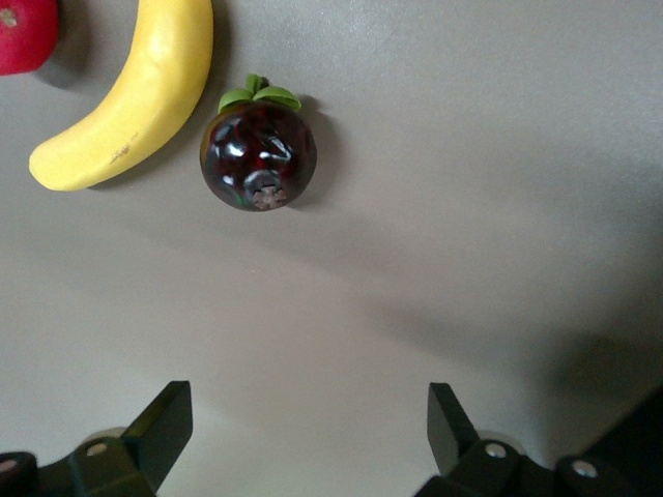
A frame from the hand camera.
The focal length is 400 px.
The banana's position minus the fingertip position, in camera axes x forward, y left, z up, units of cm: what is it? (5.1, 8.6, 14.8)
